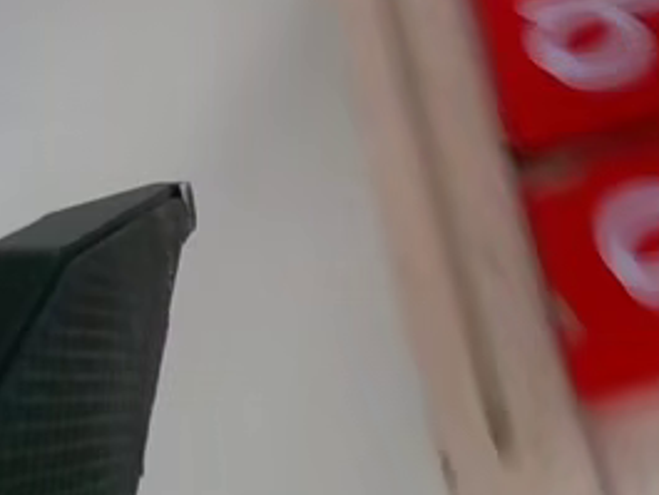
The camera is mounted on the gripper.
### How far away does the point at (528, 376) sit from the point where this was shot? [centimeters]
It's roughly 11.8 cm from the lens.

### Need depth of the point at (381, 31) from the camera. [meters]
That's 0.132 m.

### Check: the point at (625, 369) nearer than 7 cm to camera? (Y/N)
N

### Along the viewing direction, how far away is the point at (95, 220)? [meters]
Roughly 0.087 m.

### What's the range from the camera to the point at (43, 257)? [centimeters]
Roughly 7.8 cm from the viewpoint.

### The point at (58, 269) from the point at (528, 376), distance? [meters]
About 0.062 m apart.

